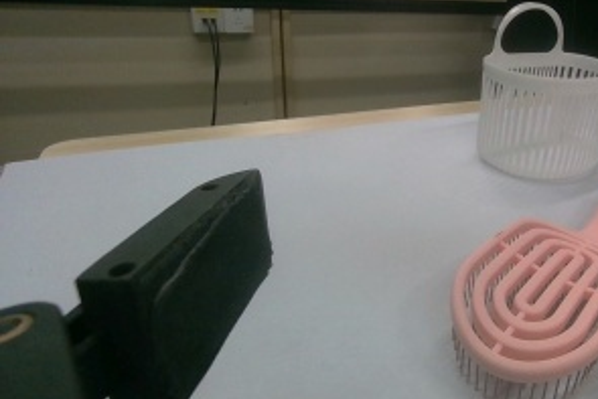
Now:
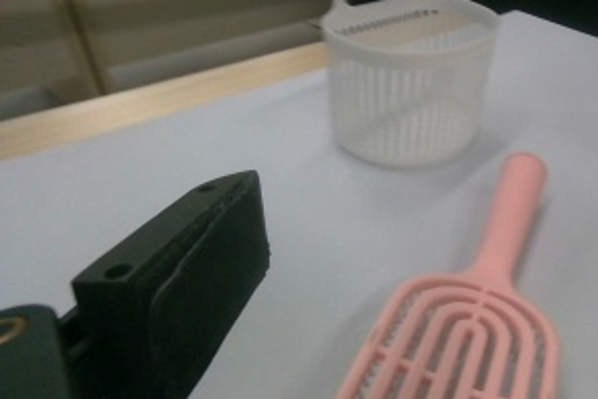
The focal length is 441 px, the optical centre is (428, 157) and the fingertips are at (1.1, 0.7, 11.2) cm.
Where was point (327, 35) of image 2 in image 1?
[483, 65]
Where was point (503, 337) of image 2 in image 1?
[597, 262]
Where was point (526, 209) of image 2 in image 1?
out of view
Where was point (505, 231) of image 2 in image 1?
out of view
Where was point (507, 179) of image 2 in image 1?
out of view
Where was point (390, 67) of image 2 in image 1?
[529, 90]
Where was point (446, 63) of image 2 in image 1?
[576, 93]
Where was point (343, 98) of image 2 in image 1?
[489, 118]
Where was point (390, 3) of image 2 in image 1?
[536, 55]
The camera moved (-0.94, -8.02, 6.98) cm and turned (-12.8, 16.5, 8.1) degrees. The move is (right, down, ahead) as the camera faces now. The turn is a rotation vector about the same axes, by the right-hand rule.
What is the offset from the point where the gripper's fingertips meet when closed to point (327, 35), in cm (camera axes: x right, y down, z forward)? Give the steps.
Same point in image 1: (483, 65)
Lens distortion: small
Without the rotation = (483, 65) rotated by (12.8, -16.5, -8.1) degrees = (332, -45)
Parallax in y = -45 - 35 = -80 px
Pixels from centre = -45 - 157 = -202 px
Depth = (focal length × move down - pixels from centre × move ahead) / parallax = (441 × (-8.02) - (-202) × 6.98) / (-80) = (-3536.82 - (-1409.96)) / (-80) = -2126.86 / (-80) = 26.6 cm
Right of the camera = (x - centre x) × depth / focal length = (327 - 428) × 26.6 / 441 = -6.1 cm
Down from the camera = (y - centre y) × depth / focal length = (35 - 157) × 26.6 / 441 = -7.4 cm
From the fingertips = (right, down, depth) - fingertips = (-6.1, -7.4, 26.6) - (1.1, 0.7, 11.2) = (-7.2, -8.1, 15.4) cm
Between the fingers? no
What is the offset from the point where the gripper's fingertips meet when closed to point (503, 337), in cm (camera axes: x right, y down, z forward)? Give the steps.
Same point in image 1: (597, 262)
Lens distortion: small
Without the rotation = (597, 262) rotated by (12.8, -16.5, -8.1) degrees = (465, 144)
Parallax in y = 144 - 337 = -193 px
Pixels from centre = 144 - 157 = -13 px
Depth = (focal length × move down - pixels from centre × move ahead) / parallax = (441 × (-8.02) - (-13) × 6.98) / (-193) = (-3536.82 - (-90.74)) / (-193) = -3446.08 / (-193) = 17.9 cm
Right of the camera = (x - centre x) × depth / focal length = (503 - 428) × 17.9 / 441 = 3.0 cm
Down from the camera = (y - centre y) × depth / focal length = (337 - 157) × 17.9 / 441 = 7.3 cm
From the fingertips = (right, down, depth) - fingertips = (3.0, 7.3, 17.9) - (1.1, 0.7, 11.2) = (1.9, 6.6, 6.7) cm
Between the fingers? no
